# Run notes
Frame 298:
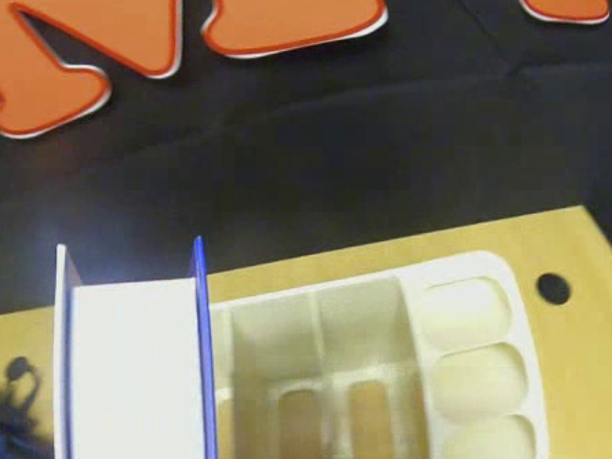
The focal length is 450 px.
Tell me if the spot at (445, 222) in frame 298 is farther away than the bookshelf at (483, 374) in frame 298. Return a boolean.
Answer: True
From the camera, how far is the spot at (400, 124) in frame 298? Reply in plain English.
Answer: Close to 499 millimeters.
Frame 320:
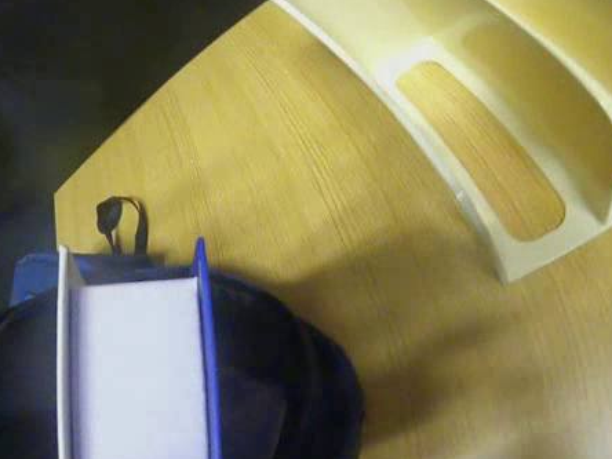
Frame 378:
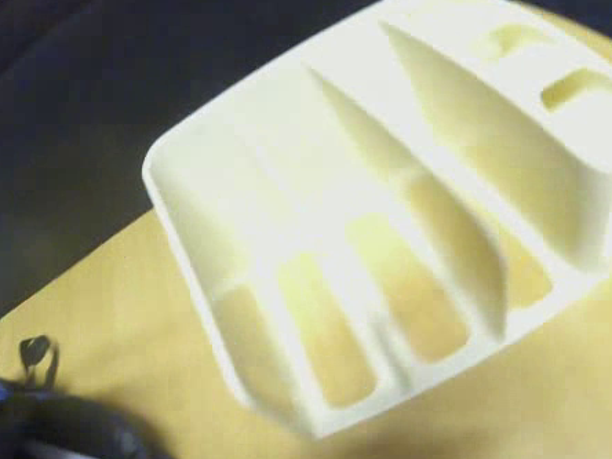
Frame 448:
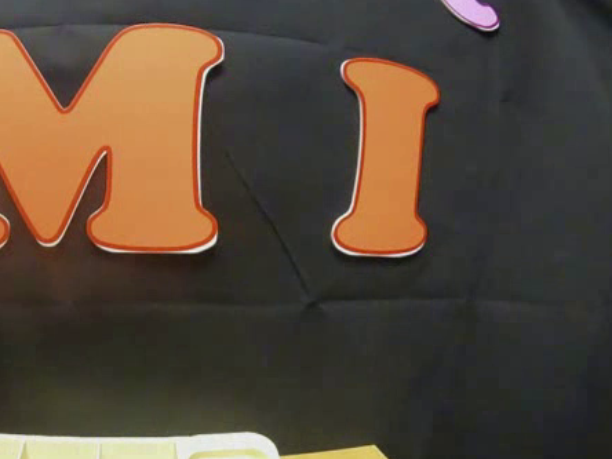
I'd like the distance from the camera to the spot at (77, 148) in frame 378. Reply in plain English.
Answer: About 498 millimeters.
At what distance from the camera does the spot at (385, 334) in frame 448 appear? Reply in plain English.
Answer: About 690 millimeters.
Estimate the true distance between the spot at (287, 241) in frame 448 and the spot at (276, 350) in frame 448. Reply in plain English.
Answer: Best guess: 180 millimeters.
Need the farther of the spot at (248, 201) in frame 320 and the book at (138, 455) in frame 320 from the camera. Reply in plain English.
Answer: I think the spot at (248, 201) in frame 320.
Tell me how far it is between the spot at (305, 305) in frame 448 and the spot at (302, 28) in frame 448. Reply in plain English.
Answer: It comes to 449 millimeters.
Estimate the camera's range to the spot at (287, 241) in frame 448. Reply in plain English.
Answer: The spot at (287, 241) in frame 448 sits about 604 millimeters away.
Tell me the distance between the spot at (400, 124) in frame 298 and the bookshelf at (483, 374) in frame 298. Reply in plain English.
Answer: Roughly 305 millimeters.
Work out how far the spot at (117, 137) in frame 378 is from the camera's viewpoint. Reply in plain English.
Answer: Its depth is about 514 millimeters.
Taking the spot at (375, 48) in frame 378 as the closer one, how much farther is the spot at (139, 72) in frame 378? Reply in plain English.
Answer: By about 115 millimeters.
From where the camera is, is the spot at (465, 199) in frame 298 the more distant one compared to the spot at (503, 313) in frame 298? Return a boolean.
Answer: True
